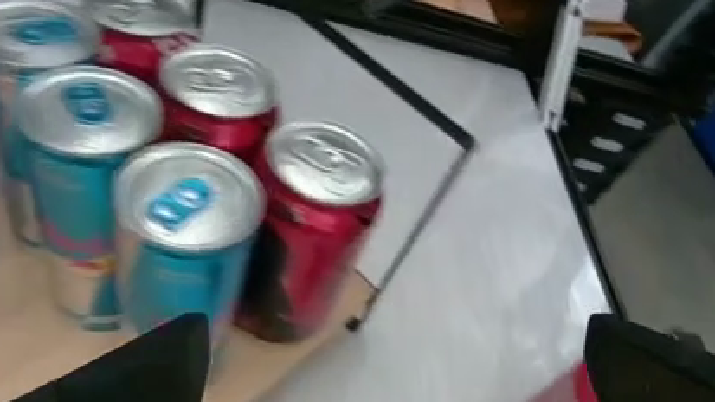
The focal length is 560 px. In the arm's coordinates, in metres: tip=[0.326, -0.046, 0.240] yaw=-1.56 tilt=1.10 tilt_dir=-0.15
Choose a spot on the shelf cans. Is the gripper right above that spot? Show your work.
Shelf cans: pixel (149, 181)
Spot straight below the gripper: below the picture
Gap right in the picture ≈ -0.064 m
Gap up in the picture ≈ 0.092 m
Picture right, in the arm's axes = (cos(yaw), sin(yaw)) = (cos(-1.56), sin(-1.56)) = (0.011, -1.000)
Picture up, in the arm's axes = (-sin(yaw), cos(yaw)) = (1.000, 0.011)
Move = gap right × picture right + gap up × picture up = -0.064 × (0.011, -1.000) + 0.092 × (1.000, 0.011) = (0.091, 0.065) m
Target = tip + move = (0.326, -0.046) + (0.091, 0.065) = (0.417, 0.019) m
Length of the move = √(0.091² + 0.065²) = 0.112 m
Lined up (within 0.02 m)? 0.112 ≥ 0.02, so no
